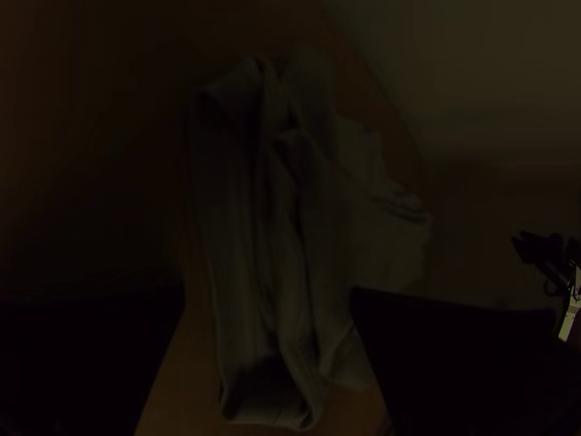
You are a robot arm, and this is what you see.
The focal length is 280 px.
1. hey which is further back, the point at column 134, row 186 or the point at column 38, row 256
The point at column 134, row 186.
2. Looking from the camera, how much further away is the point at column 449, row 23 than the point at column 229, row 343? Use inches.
7.4 inches.
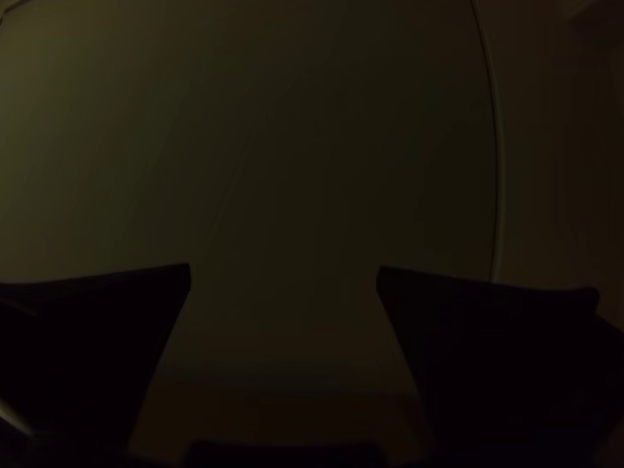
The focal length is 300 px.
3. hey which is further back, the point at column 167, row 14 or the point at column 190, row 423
The point at column 167, row 14.
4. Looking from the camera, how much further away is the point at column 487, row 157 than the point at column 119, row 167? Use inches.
3.9 inches.
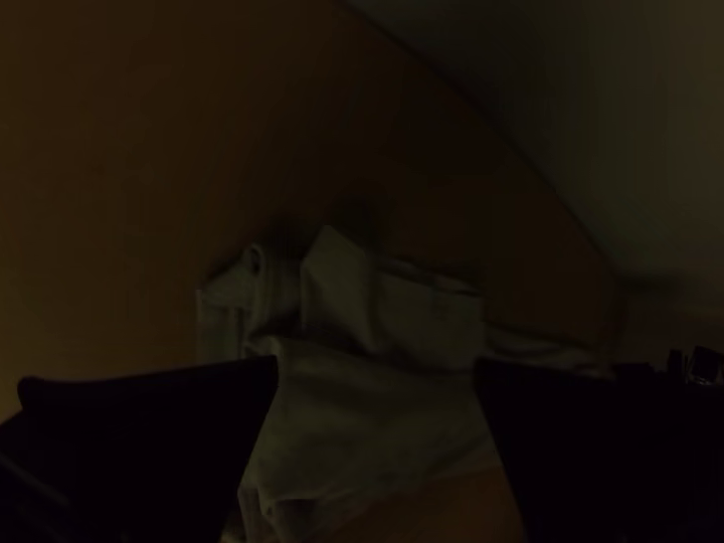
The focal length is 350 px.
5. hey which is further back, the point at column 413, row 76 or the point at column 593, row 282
The point at column 593, row 282.
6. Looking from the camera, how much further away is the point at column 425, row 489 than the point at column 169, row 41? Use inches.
5.9 inches.
